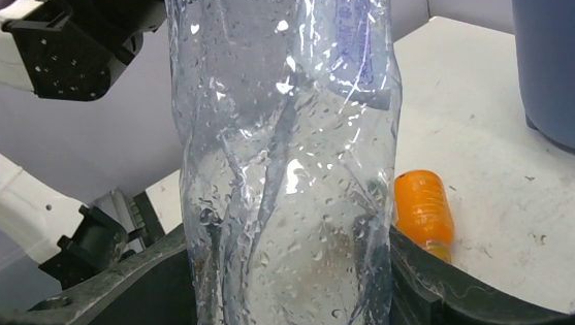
- what depth is the point at [48, 224] at
Use a full sentence.
- The distance between the lens and the point at [48, 224] is 477 millimeters.
- Guess how far the point at [110, 125] is from the lens. Use a full sentence.
- The z-distance from the camera to the point at [110, 125] is 771 millimeters.
- Which object has the greater depth, the point at [403, 122] or the point at [312, 180]? Use a full sentence.
- Of the pair the point at [403, 122] and the point at [312, 180], the one farther out is the point at [403, 122].
